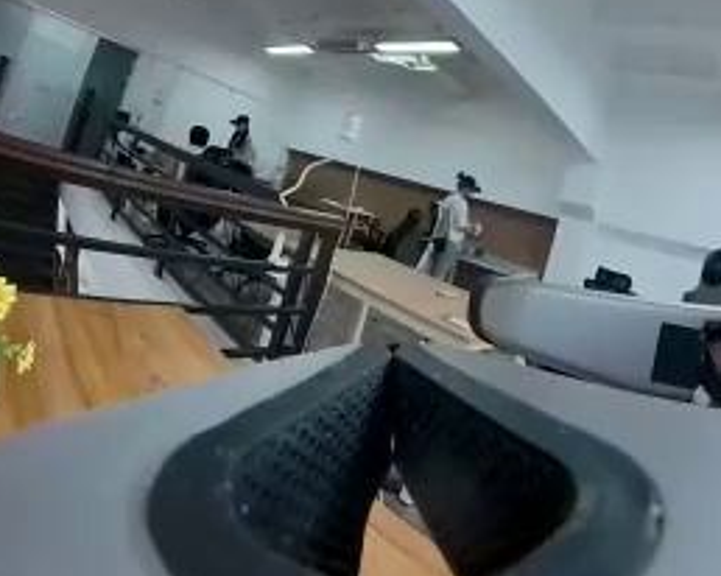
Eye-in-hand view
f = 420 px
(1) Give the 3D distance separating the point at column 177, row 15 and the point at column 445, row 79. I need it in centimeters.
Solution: ~429 centimeters.
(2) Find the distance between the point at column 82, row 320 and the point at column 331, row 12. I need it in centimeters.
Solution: ~555 centimeters.
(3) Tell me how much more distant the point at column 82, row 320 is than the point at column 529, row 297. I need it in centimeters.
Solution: ~62 centimeters.
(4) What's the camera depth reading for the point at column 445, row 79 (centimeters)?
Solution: ~485 centimeters.
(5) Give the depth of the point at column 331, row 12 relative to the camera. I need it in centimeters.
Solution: ~485 centimeters.
